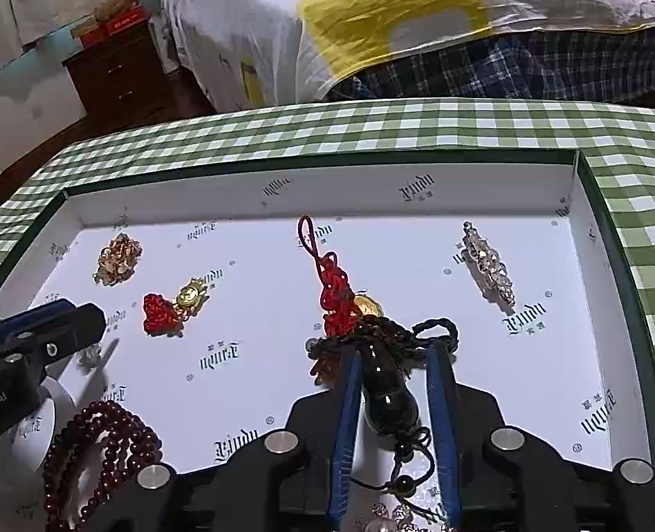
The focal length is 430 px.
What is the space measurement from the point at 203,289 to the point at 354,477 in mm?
117

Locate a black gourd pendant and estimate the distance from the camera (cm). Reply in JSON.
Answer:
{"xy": [386, 401], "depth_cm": 12.3}

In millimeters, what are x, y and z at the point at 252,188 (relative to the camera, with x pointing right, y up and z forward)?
(-40, 41, 220)

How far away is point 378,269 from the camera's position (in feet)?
0.607

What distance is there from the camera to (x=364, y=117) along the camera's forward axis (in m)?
0.330

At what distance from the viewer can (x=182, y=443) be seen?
0.147 metres

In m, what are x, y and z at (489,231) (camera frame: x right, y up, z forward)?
(0.073, 0.016, 0.183)

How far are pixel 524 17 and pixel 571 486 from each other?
1.708 feet

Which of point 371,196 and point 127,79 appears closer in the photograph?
point 371,196

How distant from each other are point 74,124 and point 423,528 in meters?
2.619

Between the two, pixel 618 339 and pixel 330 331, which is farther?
pixel 330 331

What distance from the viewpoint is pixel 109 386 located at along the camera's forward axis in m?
0.174

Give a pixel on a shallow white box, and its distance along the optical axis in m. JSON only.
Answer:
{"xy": [604, 235], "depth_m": 0.131}

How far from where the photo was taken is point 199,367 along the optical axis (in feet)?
0.561

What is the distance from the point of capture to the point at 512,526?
56mm

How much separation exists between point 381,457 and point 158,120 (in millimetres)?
2027

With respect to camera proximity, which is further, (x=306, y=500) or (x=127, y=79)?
(x=127, y=79)

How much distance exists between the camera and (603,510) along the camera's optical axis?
0.181 feet

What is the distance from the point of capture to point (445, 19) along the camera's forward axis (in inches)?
15.13

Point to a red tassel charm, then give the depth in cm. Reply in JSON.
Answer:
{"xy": [334, 290], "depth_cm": 16.1}

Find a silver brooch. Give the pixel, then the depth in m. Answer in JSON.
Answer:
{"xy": [486, 262], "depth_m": 0.164}
